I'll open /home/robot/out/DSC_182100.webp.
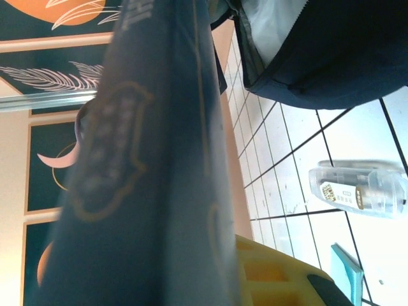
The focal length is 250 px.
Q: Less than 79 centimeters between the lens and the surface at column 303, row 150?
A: yes
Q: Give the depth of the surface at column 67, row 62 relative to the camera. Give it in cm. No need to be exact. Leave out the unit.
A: 76
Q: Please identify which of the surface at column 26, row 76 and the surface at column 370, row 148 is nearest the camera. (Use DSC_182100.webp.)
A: surface at column 370, row 148
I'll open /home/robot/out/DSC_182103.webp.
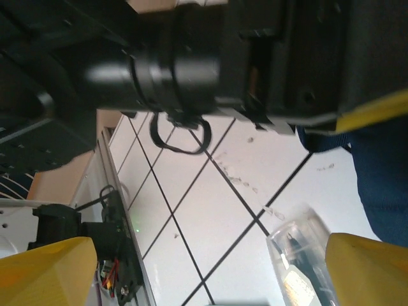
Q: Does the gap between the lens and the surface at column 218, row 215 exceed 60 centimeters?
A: no
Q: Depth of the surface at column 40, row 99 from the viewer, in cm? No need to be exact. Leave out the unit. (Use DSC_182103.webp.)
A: 13
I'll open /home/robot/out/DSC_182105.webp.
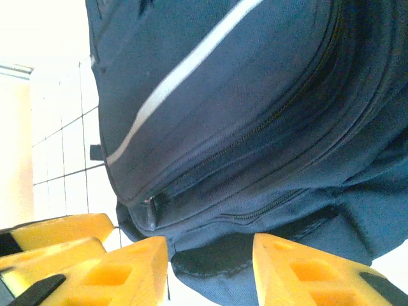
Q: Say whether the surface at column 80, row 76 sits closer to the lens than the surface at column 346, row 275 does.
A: no
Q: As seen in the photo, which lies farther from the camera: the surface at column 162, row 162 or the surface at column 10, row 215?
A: surface at column 10, row 215
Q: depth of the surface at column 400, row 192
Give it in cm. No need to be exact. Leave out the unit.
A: 13
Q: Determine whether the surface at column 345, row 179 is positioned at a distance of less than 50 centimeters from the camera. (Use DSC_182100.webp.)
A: yes
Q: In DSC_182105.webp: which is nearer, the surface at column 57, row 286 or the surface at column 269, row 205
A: surface at column 57, row 286
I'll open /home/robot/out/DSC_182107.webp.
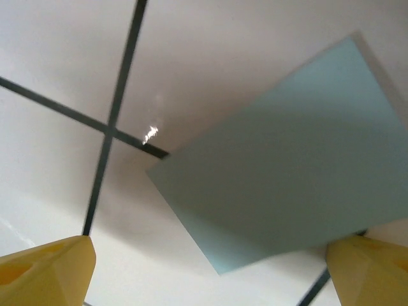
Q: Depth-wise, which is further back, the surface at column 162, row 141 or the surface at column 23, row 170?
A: surface at column 23, row 170
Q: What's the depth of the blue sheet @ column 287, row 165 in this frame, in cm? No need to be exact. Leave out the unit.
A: 9
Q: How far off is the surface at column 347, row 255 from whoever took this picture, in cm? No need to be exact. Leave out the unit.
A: 8
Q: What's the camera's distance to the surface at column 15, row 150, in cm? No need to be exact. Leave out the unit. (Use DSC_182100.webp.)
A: 88
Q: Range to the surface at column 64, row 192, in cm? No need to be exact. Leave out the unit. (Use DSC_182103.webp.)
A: 71
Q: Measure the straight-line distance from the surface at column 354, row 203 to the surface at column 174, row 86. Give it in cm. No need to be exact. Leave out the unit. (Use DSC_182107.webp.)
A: 7
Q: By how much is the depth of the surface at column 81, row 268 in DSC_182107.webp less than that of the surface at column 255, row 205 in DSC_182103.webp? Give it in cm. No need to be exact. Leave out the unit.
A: 16
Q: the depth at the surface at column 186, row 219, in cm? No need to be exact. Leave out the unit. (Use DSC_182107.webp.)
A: 10
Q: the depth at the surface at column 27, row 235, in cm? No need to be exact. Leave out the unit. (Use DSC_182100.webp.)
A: 81
